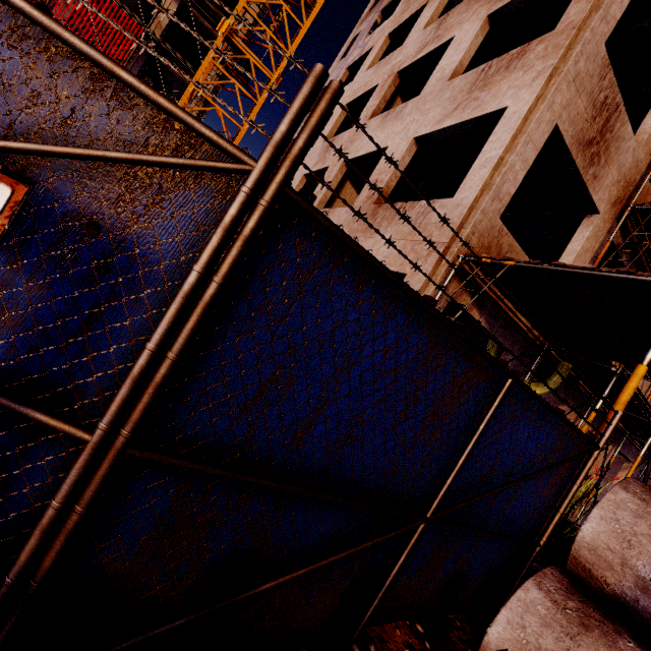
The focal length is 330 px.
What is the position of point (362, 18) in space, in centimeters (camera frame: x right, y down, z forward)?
(257, -2123, 2253)

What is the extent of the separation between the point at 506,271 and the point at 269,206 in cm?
545

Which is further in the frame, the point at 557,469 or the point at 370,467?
the point at 557,469

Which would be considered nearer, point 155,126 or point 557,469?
point 155,126

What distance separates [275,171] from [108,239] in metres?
0.66

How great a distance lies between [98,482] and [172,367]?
19.2 inches

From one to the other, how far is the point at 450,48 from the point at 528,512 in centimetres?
1247

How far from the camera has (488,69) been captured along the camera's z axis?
780 centimetres

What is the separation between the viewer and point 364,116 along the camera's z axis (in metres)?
13.0

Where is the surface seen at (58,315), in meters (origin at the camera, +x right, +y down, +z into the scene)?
(-0.93, -0.03, 1.14)

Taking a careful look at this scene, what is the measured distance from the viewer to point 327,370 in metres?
1.57

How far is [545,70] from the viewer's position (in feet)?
20.6

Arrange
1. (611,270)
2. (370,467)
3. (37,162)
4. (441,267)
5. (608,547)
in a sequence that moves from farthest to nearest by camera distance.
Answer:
(441,267) → (611,270) → (608,547) → (370,467) → (37,162)

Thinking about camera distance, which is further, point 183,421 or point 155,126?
point 183,421

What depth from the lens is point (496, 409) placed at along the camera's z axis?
2320 millimetres

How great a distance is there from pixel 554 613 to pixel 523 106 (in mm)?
7788

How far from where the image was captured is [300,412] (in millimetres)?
1570

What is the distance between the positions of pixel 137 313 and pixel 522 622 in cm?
351

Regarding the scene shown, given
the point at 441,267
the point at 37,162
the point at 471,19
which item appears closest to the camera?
the point at 37,162

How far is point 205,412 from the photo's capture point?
1.36 meters

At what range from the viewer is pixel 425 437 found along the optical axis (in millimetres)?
2047

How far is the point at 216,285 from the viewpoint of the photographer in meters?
1.16

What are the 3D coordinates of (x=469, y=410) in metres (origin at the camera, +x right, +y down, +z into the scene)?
(0.96, 0.57, 2.18)
